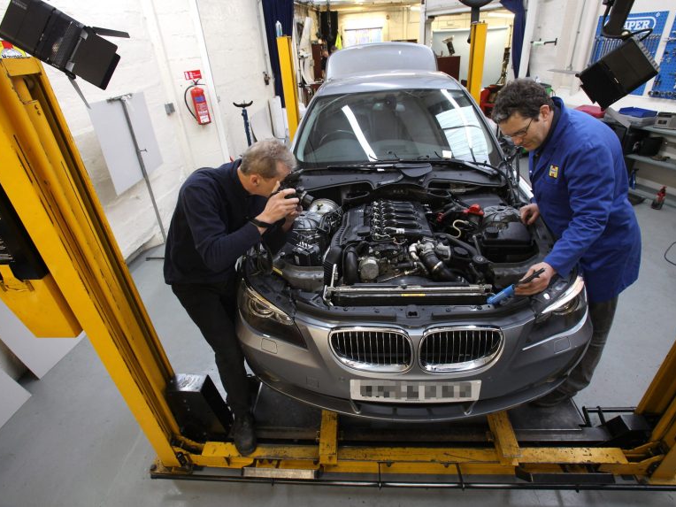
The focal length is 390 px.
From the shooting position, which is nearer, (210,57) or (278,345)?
(278,345)

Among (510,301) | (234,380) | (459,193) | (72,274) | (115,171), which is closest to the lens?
(72,274)

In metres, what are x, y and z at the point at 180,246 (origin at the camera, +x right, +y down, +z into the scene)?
(-0.65, -0.03, 1.61)

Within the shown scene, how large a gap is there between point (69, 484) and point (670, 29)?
6.66m

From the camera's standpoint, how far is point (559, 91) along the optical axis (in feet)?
20.9

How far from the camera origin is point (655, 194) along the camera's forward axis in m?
4.64

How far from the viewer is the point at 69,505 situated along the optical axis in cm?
183

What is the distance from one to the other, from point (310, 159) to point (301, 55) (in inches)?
293

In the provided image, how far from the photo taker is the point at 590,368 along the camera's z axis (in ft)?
6.45

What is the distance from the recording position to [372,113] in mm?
2891

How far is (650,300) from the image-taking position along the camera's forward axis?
2.86 meters

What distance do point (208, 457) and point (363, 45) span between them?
432 cm

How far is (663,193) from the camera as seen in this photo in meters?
4.26

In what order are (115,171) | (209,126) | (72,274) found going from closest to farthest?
(72,274)
(115,171)
(209,126)

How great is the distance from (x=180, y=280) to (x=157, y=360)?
0.38 meters

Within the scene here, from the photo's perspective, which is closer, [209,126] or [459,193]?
[459,193]

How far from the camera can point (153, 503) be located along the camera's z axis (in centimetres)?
180

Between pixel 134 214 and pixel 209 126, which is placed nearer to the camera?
pixel 134 214

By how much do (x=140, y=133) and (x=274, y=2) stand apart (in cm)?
545

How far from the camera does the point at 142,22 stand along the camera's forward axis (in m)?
4.03

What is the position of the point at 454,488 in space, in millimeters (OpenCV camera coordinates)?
(528, 1067, 1748)

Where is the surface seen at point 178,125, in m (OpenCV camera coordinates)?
(-2.01, -1.61, 4.91)

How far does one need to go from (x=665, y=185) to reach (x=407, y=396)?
16.7 ft
